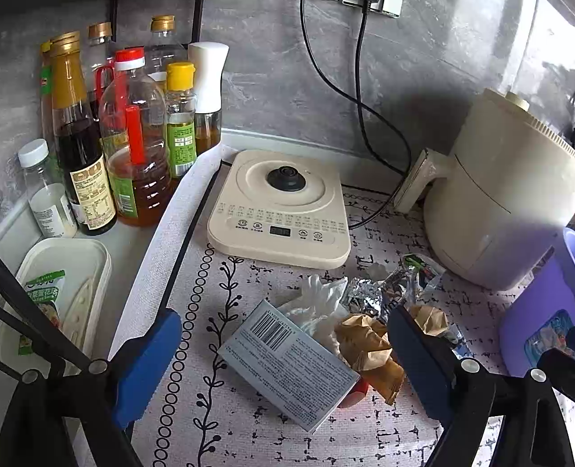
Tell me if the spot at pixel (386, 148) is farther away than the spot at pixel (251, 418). yep
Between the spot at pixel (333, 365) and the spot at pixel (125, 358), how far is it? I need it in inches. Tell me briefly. 6.5 inches
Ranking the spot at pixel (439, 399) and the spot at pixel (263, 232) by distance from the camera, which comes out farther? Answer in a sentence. The more distant is the spot at pixel (263, 232).
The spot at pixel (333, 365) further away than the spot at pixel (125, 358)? yep
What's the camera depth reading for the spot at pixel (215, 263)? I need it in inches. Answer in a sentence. I'd estimate 12.0 inches.
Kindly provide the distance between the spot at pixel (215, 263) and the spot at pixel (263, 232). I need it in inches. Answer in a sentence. I get 2.6 inches.
